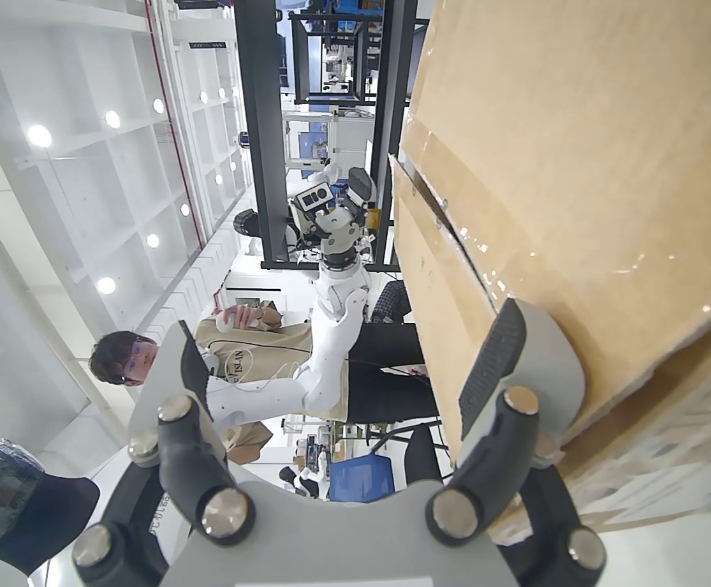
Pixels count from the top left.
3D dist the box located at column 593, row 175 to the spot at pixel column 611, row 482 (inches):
4.0
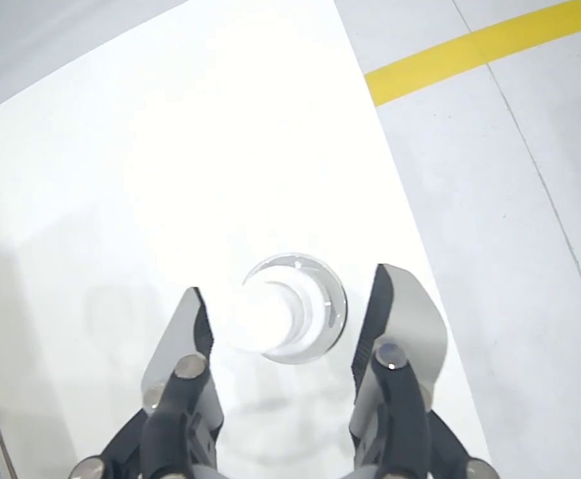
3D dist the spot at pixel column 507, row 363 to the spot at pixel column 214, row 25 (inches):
33.9
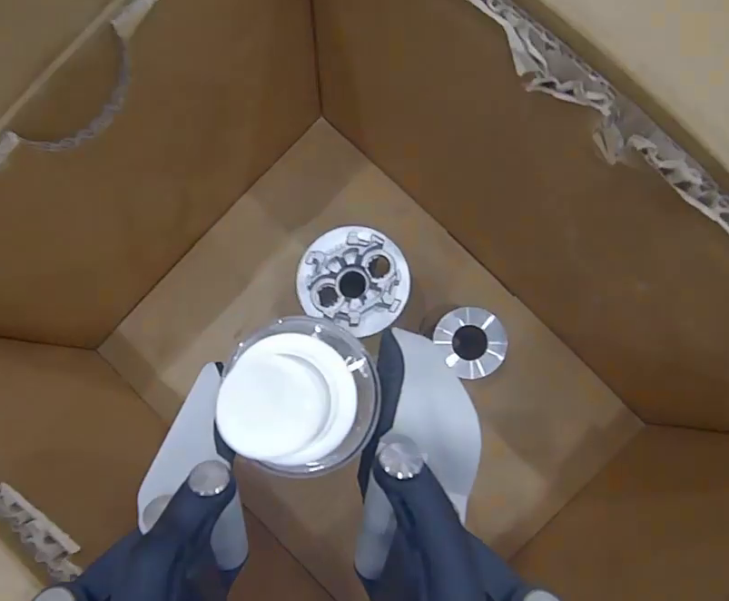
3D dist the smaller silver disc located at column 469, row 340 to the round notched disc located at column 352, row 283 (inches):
2.7
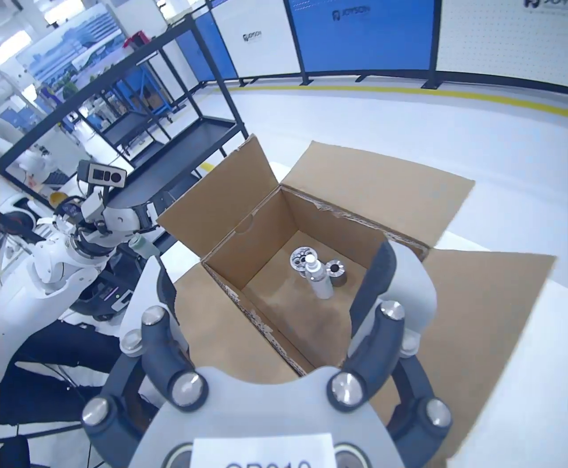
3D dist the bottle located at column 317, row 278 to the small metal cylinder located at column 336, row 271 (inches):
2.8
